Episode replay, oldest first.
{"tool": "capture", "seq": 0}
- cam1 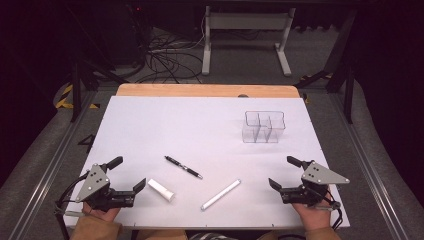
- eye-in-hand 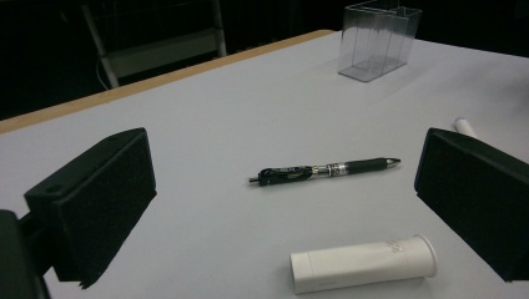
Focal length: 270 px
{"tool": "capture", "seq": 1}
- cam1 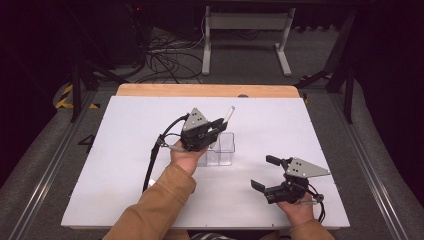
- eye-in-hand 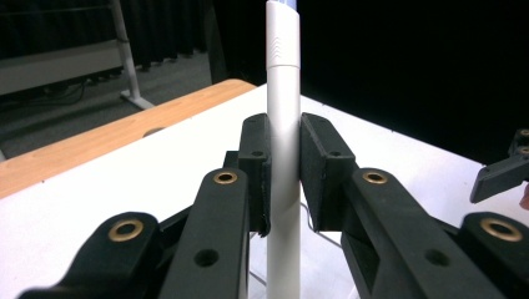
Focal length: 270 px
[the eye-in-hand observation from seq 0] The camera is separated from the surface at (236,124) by 34.7 centimetres.
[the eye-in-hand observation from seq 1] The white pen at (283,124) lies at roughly 9.4 centimetres from the camera.
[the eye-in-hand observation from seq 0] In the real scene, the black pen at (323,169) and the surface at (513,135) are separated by 22.6 centimetres, point to point.
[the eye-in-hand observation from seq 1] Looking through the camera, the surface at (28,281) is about 21.1 centimetres away.
